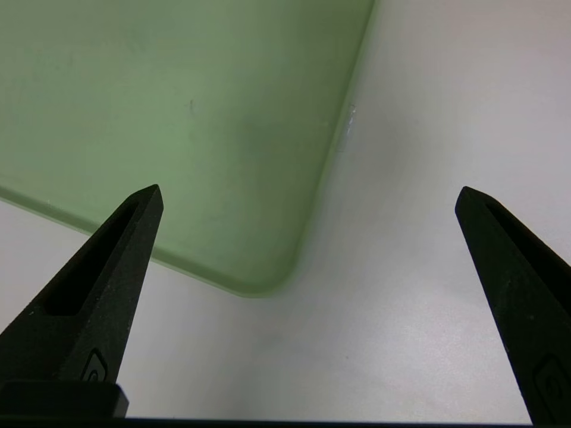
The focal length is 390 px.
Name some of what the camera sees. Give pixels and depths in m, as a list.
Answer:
- green tray [128, 107]: 0.284 m

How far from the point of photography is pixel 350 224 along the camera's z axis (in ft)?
0.82

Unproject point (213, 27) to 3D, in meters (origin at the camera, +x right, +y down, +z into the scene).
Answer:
(-0.050, -0.129, 0.266)

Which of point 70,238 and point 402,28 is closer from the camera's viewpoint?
point 402,28

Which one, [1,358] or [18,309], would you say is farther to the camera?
[18,309]

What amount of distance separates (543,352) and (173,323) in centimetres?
25.2

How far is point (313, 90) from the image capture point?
0.824 ft

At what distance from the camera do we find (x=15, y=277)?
0.32m

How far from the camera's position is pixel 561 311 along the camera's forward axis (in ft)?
0.24

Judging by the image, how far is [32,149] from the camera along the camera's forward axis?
1.008 ft

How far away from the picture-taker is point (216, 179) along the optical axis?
269mm

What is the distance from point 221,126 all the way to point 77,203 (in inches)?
5.28

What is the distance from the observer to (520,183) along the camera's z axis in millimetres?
226

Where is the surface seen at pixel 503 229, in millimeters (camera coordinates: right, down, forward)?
(53, 4, 95)

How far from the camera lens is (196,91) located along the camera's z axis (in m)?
0.27

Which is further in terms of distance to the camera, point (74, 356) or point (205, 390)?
point (205, 390)

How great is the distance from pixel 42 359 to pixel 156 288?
237 mm

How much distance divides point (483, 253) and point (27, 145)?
1.121 feet
